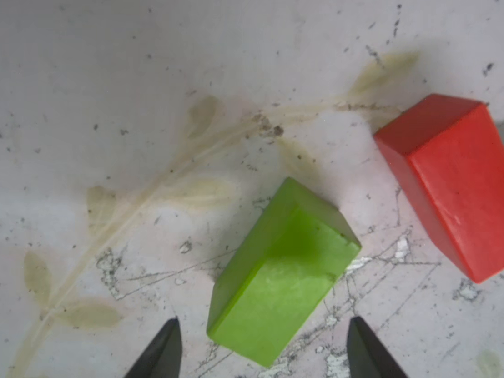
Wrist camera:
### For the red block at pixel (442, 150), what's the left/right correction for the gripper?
From here, 58 millimeters right.

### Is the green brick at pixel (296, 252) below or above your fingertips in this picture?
The green brick at pixel (296, 252) appears above the fingertips in the picture.

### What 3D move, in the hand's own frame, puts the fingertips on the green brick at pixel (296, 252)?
Roughly 11 millimeters right, 13 millimeters up and 21 millimeters forward.

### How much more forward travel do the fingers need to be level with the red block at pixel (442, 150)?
30 millimeters or so.

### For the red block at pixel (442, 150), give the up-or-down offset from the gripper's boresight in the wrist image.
Go 46 millimeters up.

